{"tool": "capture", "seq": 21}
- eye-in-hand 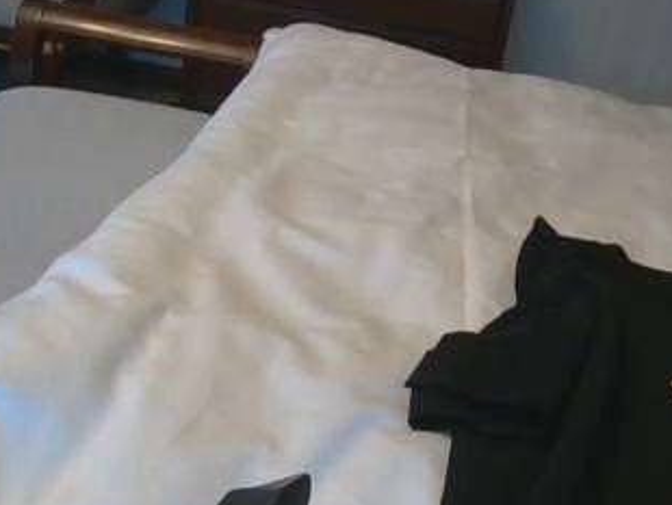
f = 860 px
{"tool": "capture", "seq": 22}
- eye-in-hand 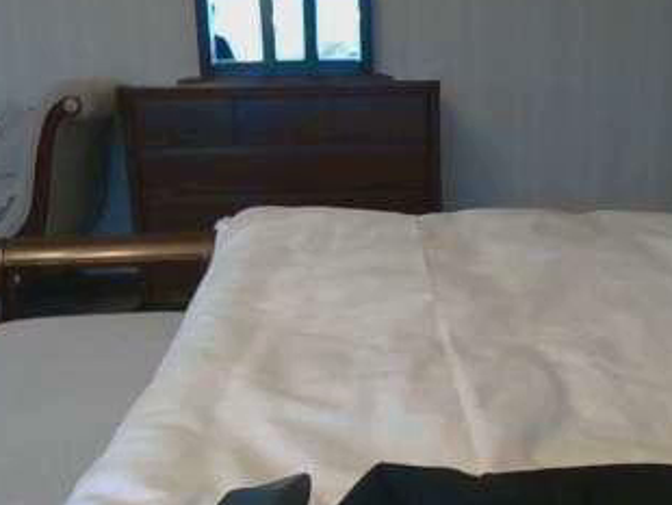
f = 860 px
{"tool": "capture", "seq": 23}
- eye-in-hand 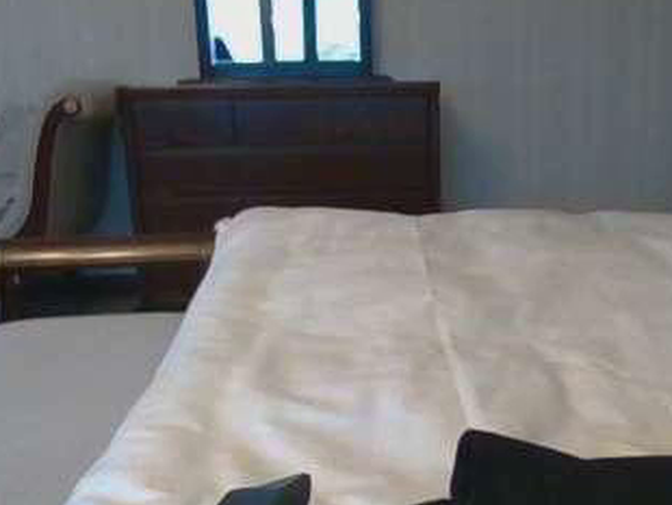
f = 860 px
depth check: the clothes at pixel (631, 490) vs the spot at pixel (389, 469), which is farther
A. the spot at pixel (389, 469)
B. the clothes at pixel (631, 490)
A. the spot at pixel (389, 469)
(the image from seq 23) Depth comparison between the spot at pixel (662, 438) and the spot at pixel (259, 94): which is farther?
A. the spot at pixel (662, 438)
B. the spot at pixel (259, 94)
B. the spot at pixel (259, 94)
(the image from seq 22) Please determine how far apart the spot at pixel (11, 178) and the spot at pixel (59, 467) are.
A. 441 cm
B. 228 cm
B. 228 cm
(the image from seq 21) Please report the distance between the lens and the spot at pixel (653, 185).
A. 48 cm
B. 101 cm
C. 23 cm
B. 101 cm
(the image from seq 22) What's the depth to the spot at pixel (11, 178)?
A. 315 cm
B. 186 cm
A. 315 cm
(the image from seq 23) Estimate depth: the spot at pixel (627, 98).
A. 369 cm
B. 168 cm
A. 369 cm
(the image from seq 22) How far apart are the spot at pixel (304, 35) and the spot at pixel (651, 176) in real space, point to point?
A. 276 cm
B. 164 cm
B. 164 cm
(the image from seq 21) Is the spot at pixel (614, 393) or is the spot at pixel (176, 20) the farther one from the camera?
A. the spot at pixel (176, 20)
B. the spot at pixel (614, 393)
A. the spot at pixel (176, 20)
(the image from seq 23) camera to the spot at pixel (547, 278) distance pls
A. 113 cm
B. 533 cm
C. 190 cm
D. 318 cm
A. 113 cm
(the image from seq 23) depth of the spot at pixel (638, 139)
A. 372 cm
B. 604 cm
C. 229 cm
A. 372 cm
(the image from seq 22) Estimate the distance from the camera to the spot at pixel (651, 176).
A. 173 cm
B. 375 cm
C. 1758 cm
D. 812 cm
B. 375 cm
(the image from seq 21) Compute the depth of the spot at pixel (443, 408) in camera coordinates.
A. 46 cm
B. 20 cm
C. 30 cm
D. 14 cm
A. 46 cm
